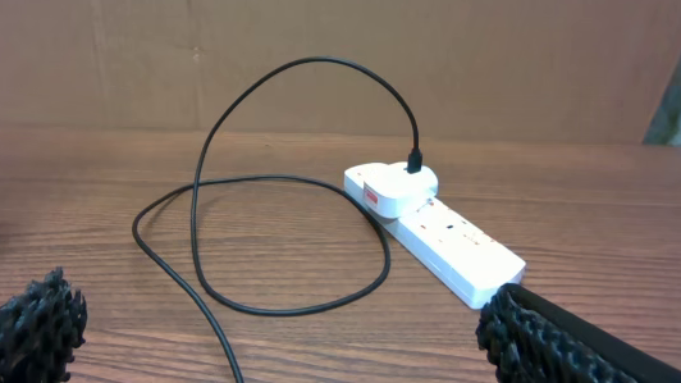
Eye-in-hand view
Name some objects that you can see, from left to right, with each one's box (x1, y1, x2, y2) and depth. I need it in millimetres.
white power strip: [344, 163, 525, 309], 339 mm
white power plug: [364, 161, 438, 219], 392 mm

